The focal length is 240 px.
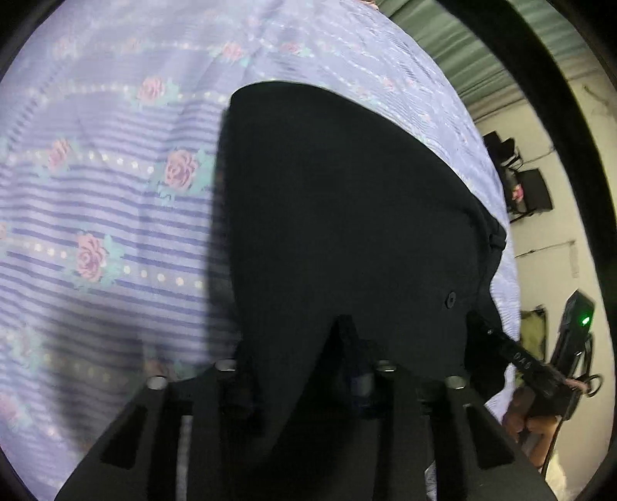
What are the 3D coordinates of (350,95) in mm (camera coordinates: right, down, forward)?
(41, -148, 171)

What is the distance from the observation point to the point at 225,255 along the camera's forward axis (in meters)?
0.102

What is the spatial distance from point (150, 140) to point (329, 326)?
0.129 metres

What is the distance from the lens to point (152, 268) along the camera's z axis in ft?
0.280

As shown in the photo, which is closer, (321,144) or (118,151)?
(118,151)

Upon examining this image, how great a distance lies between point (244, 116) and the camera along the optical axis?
0.109 metres

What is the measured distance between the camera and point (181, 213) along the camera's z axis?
0.310 feet

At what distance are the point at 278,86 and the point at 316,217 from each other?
0.098 meters

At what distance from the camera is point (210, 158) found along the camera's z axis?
0.103 metres

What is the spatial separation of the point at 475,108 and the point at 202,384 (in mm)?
2614

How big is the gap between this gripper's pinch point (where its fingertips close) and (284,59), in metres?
0.202

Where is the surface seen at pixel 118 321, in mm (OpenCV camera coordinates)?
(-77, 25, 74)

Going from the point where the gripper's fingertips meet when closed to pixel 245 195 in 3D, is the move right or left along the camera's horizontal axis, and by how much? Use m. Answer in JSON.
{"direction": "left", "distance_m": 0.027}

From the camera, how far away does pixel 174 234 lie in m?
0.092

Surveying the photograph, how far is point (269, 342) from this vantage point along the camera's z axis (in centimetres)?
9.5

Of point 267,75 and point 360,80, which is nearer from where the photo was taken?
point 267,75

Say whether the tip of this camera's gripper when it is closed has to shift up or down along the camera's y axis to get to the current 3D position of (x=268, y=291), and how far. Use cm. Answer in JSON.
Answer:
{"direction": "up", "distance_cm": 2.2}

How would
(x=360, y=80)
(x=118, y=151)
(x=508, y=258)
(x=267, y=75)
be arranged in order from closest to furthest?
(x=118, y=151), (x=267, y=75), (x=360, y=80), (x=508, y=258)

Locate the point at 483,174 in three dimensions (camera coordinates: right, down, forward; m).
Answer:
(0.392, -0.194, 0.386)

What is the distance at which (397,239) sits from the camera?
147 millimetres

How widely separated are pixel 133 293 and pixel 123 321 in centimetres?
1.3

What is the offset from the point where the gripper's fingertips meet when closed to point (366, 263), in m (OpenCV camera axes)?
(0.035, -0.034, 0.000)

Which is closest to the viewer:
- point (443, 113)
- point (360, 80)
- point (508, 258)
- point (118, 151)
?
point (118, 151)

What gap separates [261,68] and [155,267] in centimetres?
15.2

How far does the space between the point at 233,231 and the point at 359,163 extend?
0.094 metres

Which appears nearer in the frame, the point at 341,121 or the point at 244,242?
the point at 244,242

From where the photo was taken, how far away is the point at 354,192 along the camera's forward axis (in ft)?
0.444
